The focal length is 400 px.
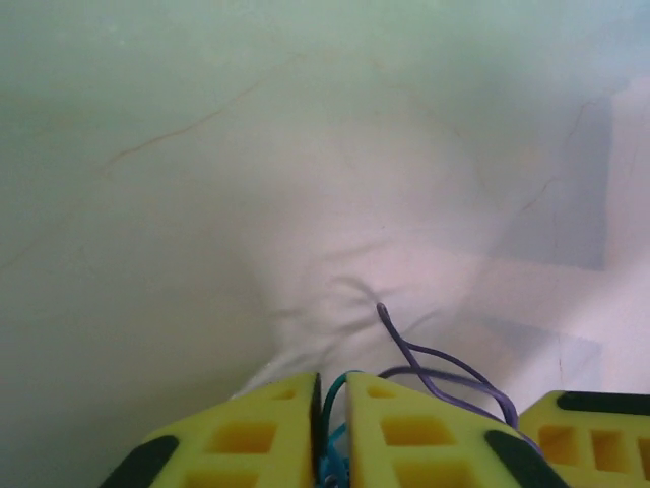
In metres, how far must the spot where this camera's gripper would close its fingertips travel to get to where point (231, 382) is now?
0.024

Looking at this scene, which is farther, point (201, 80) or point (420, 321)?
point (420, 321)

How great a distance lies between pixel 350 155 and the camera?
11.3 centimetres

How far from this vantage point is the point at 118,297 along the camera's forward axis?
0.257ft

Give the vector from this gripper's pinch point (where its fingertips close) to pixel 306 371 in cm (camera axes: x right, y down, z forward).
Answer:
(-0.7, 0.1, 1.7)

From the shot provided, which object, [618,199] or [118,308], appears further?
[618,199]

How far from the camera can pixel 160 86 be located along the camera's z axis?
80 millimetres

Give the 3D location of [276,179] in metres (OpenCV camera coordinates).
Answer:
(-0.012, -0.016, 0.099)

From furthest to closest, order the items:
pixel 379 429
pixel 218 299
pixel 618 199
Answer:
pixel 618 199 → pixel 218 299 → pixel 379 429

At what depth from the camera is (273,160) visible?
9.8 cm

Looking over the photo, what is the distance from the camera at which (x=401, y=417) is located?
71mm

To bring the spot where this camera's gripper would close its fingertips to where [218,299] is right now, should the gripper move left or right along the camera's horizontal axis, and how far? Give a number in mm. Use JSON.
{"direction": "left", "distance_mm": 26}

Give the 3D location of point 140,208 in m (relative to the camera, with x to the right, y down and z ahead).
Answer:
(-0.037, -0.007, 0.079)

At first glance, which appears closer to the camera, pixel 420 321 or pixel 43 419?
pixel 43 419

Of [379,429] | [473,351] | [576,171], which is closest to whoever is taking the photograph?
[379,429]

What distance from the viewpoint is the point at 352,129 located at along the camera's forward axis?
0.370 feet

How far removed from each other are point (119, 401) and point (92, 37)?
0.070m

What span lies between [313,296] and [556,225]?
15.9cm

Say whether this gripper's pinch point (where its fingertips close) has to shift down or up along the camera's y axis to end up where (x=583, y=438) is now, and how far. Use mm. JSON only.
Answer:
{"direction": "down", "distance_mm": 21}

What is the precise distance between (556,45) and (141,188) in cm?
20.1

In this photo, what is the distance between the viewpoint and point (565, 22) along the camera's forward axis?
192 millimetres

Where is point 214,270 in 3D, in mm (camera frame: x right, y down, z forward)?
(-25, 6, 91)

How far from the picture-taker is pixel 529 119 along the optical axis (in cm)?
17.9

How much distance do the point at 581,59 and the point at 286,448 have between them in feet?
0.791

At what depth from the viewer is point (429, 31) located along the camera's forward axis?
0.129 meters

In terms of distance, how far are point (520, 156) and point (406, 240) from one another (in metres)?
0.083
